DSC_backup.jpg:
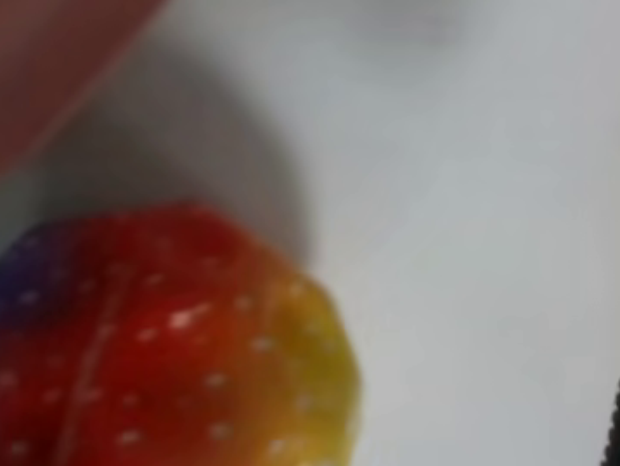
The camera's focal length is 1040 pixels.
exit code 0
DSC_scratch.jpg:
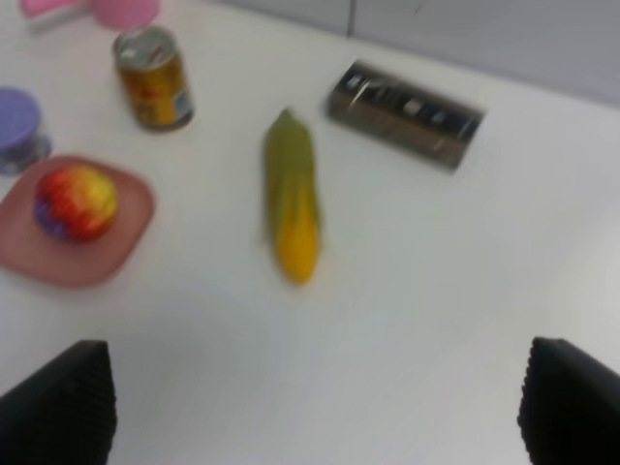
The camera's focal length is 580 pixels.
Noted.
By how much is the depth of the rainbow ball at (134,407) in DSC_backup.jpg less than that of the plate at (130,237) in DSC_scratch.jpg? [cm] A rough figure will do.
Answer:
39 cm
